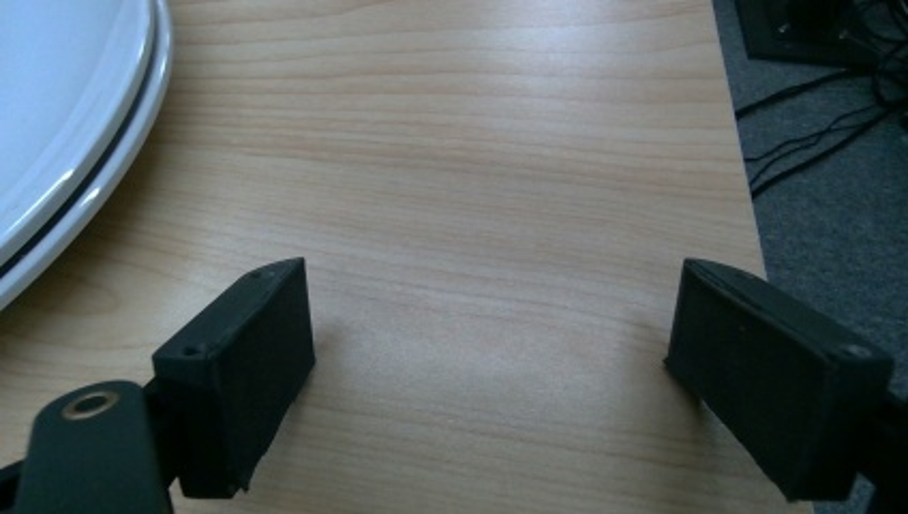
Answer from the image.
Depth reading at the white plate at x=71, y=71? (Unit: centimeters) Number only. 13.9
